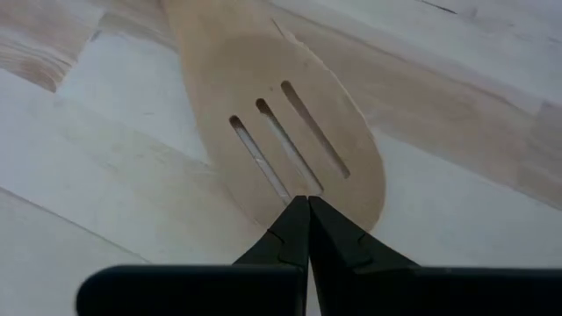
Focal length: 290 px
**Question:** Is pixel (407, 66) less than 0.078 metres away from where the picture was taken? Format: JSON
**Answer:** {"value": false}

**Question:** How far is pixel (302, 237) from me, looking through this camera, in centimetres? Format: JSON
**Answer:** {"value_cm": 7.2}

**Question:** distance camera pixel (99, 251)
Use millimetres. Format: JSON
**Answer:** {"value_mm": 109}

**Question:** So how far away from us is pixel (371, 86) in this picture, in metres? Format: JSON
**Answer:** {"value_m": 0.120}

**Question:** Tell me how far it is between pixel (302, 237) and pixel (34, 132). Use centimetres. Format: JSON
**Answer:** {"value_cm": 11.9}

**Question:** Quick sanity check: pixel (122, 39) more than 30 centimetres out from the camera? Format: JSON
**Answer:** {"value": false}

